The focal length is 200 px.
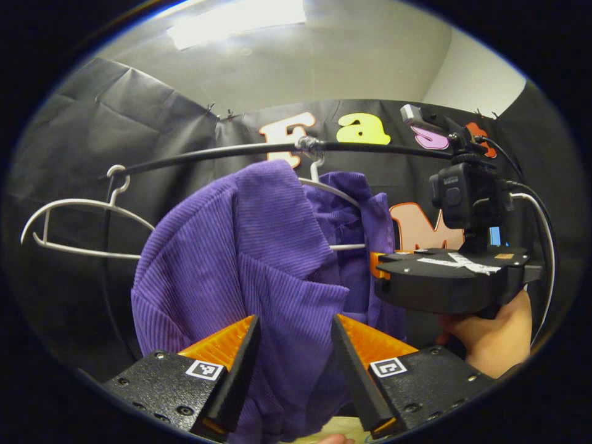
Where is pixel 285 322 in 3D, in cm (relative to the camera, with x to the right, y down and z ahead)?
(-0.8, 9.3, 14.1)

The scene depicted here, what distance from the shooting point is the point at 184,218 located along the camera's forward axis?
135 mm

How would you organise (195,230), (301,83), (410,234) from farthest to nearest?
(301,83) > (410,234) > (195,230)

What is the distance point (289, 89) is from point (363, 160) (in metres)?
1.50

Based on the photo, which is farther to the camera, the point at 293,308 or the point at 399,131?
the point at 399,131

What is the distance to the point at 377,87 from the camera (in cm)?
143.2

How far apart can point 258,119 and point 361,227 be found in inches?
35.49

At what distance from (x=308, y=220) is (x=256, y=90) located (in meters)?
2.02

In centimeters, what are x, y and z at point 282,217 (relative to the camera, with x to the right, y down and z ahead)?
(-1.2, -0.4, 17.3)

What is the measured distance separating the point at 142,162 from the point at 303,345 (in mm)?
722

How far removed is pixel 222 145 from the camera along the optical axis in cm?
89.8

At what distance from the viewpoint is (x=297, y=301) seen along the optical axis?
14.5 centimetres

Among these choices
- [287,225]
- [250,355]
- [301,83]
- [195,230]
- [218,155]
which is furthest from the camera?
[301,83]

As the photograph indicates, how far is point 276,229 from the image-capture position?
6.65 inches

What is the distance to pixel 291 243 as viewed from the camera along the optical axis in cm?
16.8

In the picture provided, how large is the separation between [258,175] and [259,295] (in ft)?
0.40

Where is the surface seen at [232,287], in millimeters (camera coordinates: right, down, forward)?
(-48, 56, 137)

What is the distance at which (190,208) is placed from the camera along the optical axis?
13.9 cm

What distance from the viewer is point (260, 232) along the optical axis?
0.535ft

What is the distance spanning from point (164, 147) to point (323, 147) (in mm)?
649

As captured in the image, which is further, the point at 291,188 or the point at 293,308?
the point at 291,188

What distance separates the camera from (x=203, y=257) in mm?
133

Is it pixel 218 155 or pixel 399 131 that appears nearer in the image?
pixel 218 155
